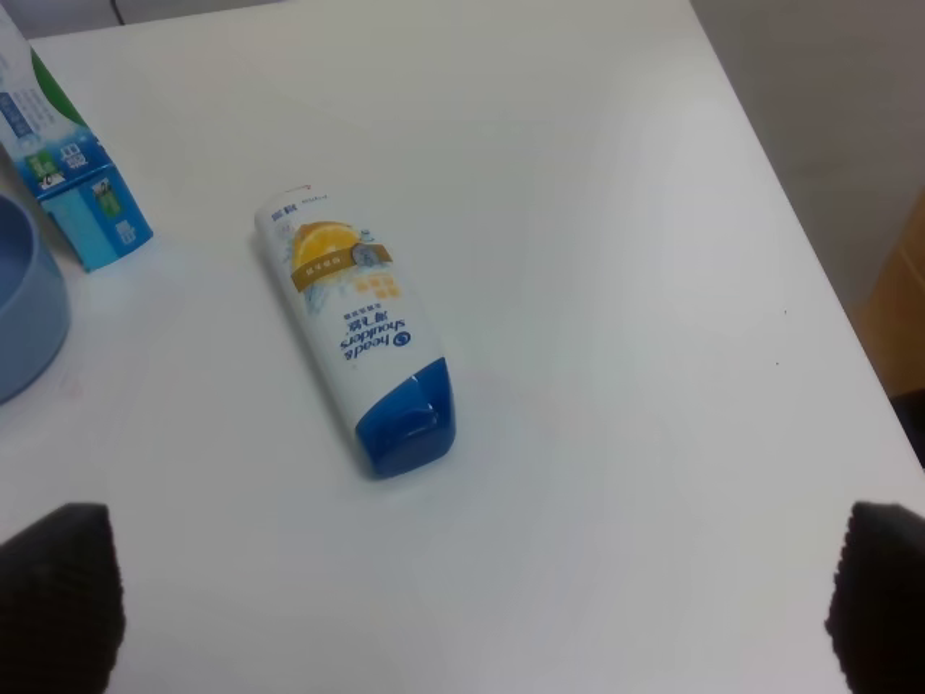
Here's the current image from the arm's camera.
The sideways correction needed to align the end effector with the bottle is 3.6 centimeters left.
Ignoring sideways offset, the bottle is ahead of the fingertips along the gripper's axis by 27.5 centimeters.
